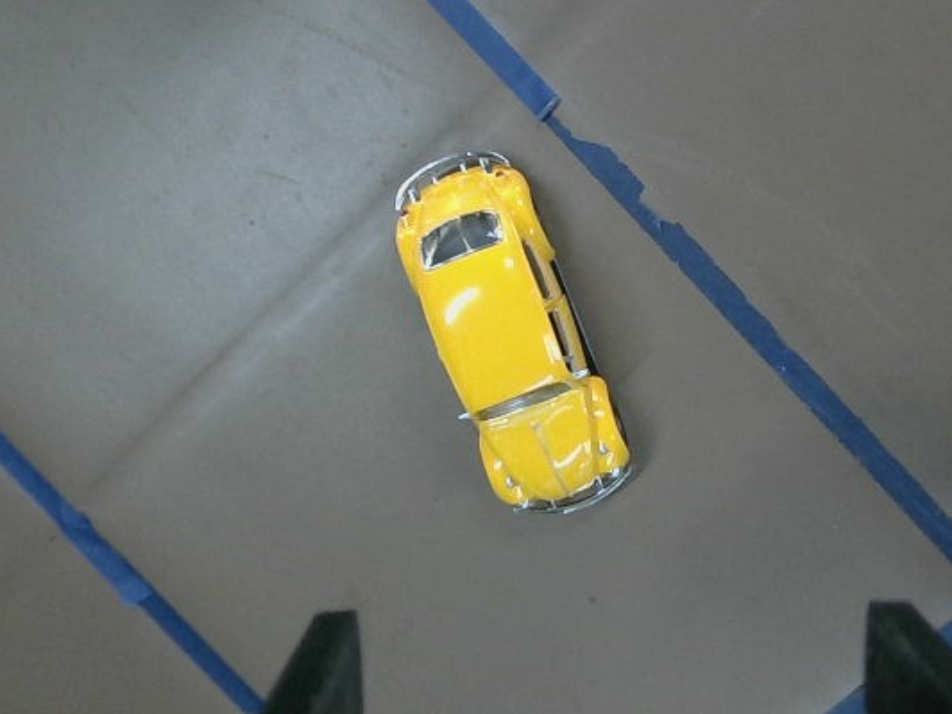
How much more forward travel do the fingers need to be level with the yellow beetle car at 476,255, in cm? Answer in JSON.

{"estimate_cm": 10.3}

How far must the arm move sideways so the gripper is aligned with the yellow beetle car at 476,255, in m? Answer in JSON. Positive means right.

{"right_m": -0.033}

